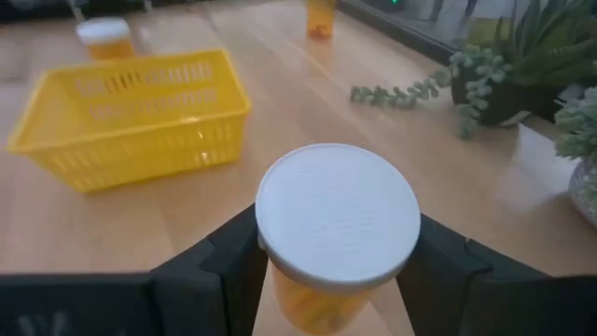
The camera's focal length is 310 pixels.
Across the image, toward the white cap at column 337, row 206, which way does the yellow basket at column 135, row 119 need to go? Left or right?
Options: right | left
=> right
To end up at the yellow basket at column 135, row 119, does the white cap at column 337, row 206 have to move farther from the camera or closer to it?
Options: closer | farther
=> farther
which way does the white cap at column 337, row 206 move in the image to get to the yellow basket at column 135, row 119, up or down?
Options: up | down
=> up
Is the white cap at column 337, row 206 narrow enough to fit between fingers that open to 3.2 inches?
Options: Yes | No
=> Yes
